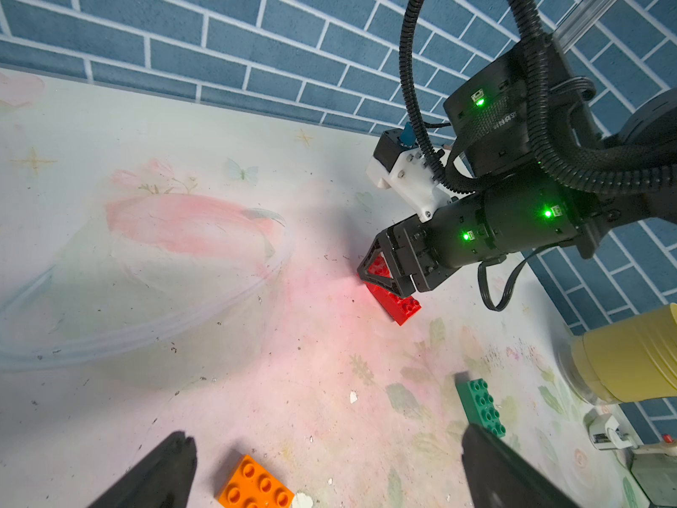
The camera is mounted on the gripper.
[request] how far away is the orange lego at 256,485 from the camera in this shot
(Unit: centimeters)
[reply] 19.7
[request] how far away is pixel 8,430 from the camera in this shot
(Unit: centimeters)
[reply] 16.6
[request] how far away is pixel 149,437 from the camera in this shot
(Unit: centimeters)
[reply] 19.6
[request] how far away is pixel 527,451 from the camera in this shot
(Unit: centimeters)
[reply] 36.5
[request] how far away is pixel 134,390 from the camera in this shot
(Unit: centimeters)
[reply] 20.6
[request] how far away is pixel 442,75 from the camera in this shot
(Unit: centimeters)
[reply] 55.0
